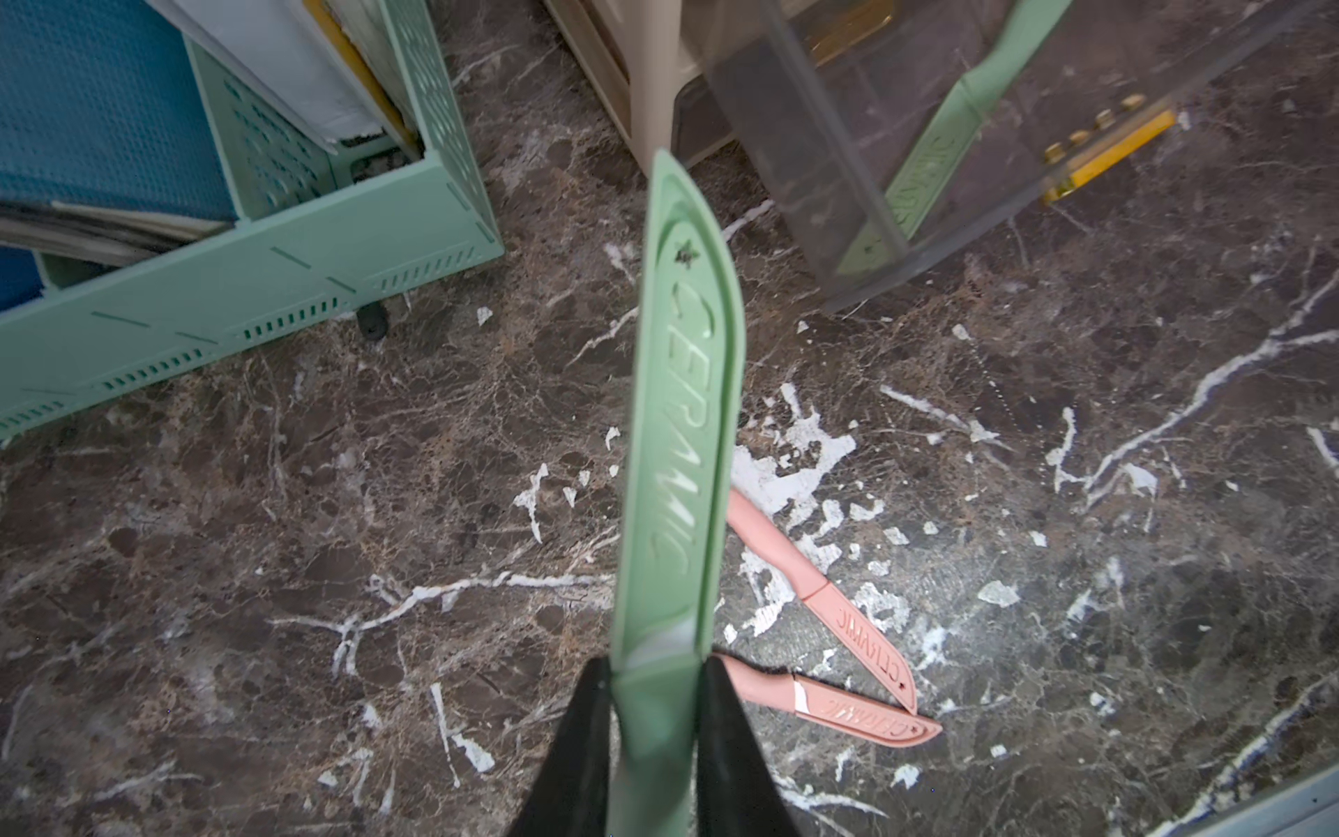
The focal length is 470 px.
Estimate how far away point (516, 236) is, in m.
0.281
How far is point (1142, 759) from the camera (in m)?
0.272
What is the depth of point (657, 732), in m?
0.083
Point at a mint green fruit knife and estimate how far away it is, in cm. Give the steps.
Pixel: (690, 329)
Opposite edges: (626, 492), (727, 501)
Size in the image = √((727 − 626)² + (501 − 492)²) = 101 px
True size ≈ 1.8 cm
Distance = focal length × true size ÷ size in the image = 470 × 1.8 ÷ 101 = 8.4 cm
